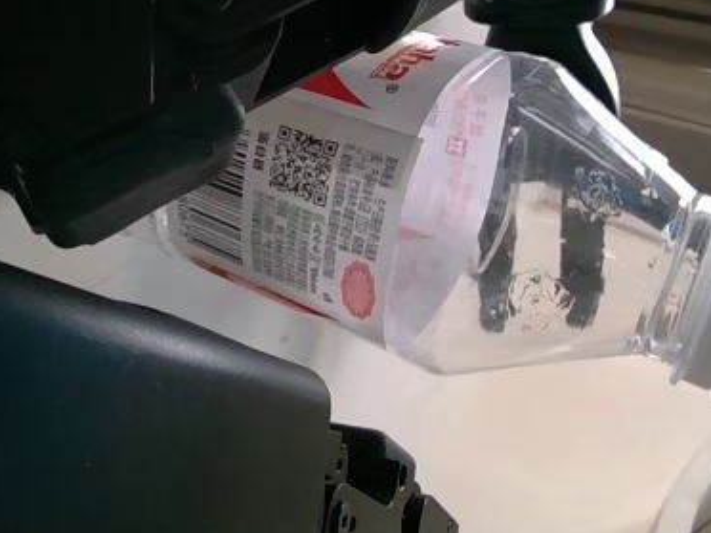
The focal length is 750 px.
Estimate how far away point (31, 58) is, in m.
0.07
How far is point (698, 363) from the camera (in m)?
0.11
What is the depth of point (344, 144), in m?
0.12
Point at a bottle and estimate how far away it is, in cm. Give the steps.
Location: (440, 197)
Endpoints: (464, 370), (589, 94)
Apparent span = √((589 - 464)² + (370 - 94)²) = 303 px
Physical span ≈ 5.0 cm
Distance from the camera = focal length · physical span / apparent span = 750 · 5.0 / 303 = 12.4 cm
